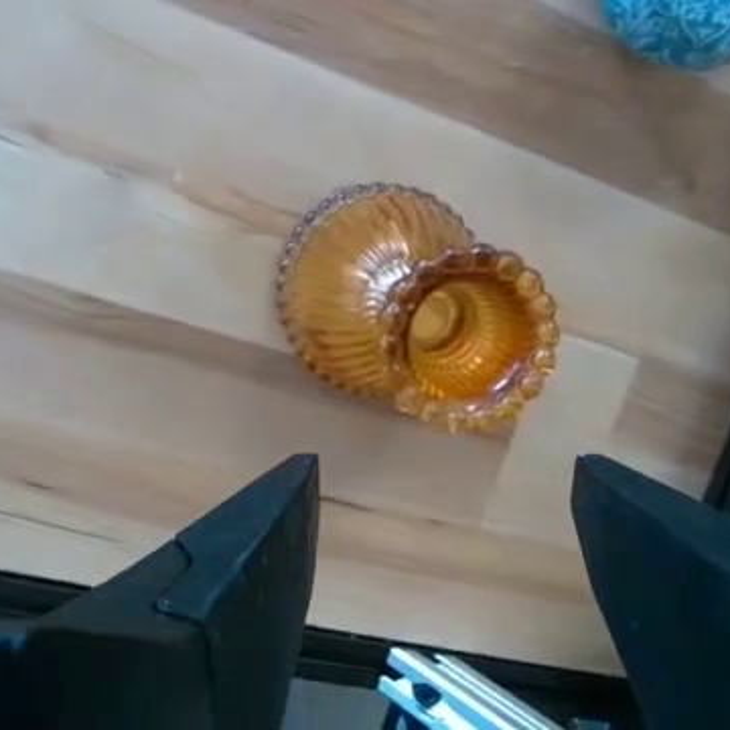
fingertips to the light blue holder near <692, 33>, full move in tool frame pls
Right by 0.074 m / up by 0.080 m / forward by 0.112 m
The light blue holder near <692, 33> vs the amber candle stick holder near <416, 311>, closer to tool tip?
The amber candle stick holder
